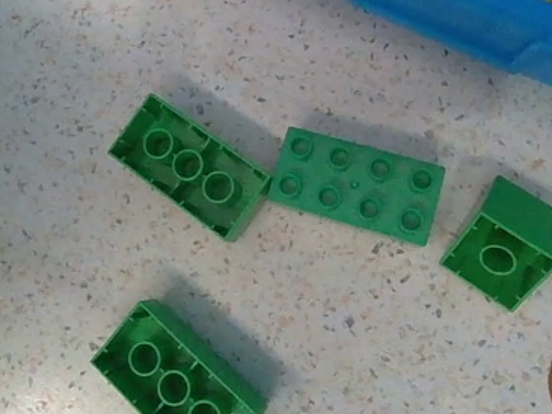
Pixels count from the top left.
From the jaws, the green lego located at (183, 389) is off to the left as seen in the photo.
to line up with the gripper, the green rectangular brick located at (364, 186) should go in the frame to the left.
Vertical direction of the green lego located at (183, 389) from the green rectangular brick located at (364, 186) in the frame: down
